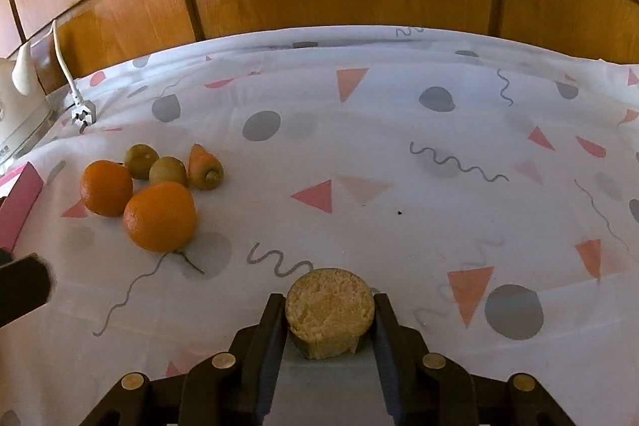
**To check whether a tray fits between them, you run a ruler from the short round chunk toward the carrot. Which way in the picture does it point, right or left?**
left

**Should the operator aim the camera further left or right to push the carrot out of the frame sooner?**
right

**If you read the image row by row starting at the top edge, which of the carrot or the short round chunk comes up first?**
the carrot

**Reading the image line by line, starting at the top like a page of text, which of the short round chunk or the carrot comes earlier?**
the carrot

